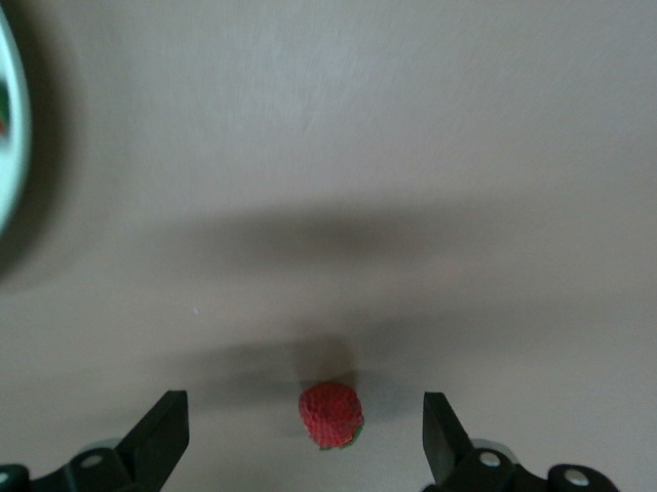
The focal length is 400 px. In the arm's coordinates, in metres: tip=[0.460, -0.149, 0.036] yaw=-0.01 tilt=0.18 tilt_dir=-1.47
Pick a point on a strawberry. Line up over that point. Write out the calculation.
Strawberry: pixel (330, 407)
Spot straight below the gripper: (309, 347)
Error right in the image ~ 0.010 m
Error up in the image ~ -0.022 m
Image right, in the arm's axes = (cos(yaw), sin(yaw)) = (cos(-0.01), sin(-0.01)) = (1.000, -0.010)
Image up, in the arm's axes = (-sin(yaw), cos(yaw)) = (0.010, 1.000)
Move = error right * image right + error up * image up = 0.010 * (1.000, -0.010) + (-0.022) * (0.010, 1.000) = (0.010, -0.022) m
New position = tip + move = (0.460, -0.149) + (0.010, -0.022) = (0.470, -0.171) m
Distance to move = sqrt(0.010**2 + (-0.022)**2) = 0.024 m
Lined up to begin with (within 0.02 m)? 0.024 >= 0.02, so no
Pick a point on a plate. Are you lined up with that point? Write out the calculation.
Plate: pixel (14, 181)
Spot straight below the gripper: (309, 347)
Error right in the image ~ -0.119 m
Error up in the image ~ 0.091 m
Image right, in the arm's axes = (cos(yaw), sin(yaw)) = (cos(-0.01), sin(-0.01)) = (1.000, -0.010)
Image up, in the arm's axes = (-sin(yaw), cos(yaw)) = (0.010, 1.000)
Move = error right * image right + error up * image up = -0.119 * (1.000, -0.010) + 0.091 * (0.010, 1.000) = (-0.118, 0.092) m
New position = tip + move = (0.460, -0.149) + (-0.118, 0.092) = (0.342, -0.057) m
Distance to move = sqrt((-0.118)**2 + 0.092**2) = 0.150 m
Lined up (within 0.02 m)? 0.150 >= 0.02, so no
